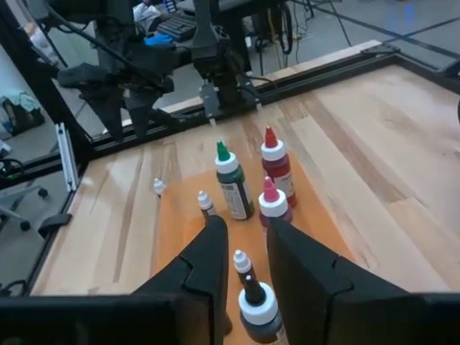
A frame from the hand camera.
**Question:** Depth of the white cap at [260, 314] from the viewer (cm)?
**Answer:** The white cap at [260, 314] sits about 22.2cm away.

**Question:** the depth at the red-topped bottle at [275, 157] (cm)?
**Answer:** The depth is 37.7cm.

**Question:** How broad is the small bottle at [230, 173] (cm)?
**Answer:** I'd put it at 3.3cm.

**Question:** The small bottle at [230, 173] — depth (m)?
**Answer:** Approximately 0.388m.

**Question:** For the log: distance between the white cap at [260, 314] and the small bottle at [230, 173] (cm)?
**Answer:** ~19.6cm

